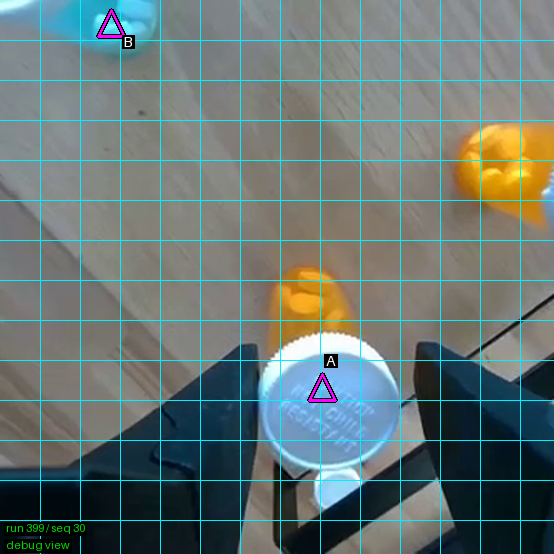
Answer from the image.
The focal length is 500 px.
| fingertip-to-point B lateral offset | 5.5 centimeters to the left |
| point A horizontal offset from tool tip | 0.6 centimeters to the left |
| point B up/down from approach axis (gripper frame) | 7.1 centimeters up |
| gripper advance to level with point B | 3.5 centimeters |
